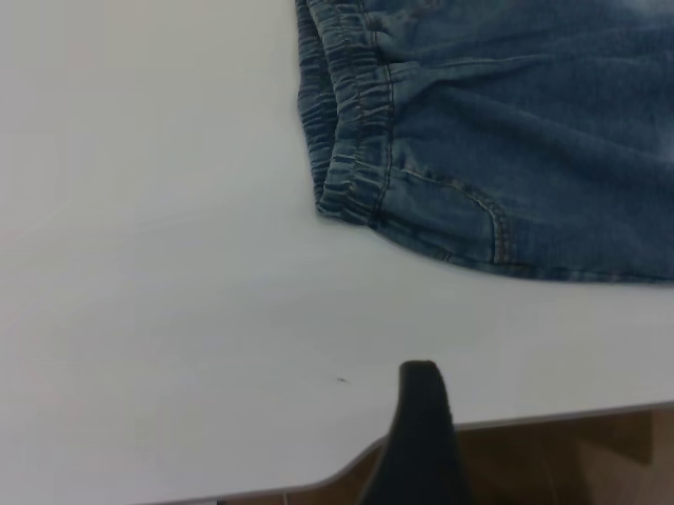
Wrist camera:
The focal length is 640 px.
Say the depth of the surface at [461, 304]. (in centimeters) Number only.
44.0
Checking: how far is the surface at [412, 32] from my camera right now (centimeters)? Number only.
50.9
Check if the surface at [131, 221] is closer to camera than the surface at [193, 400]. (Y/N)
N.
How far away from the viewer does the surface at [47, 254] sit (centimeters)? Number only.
46.7
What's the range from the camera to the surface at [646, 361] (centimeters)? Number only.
41.4
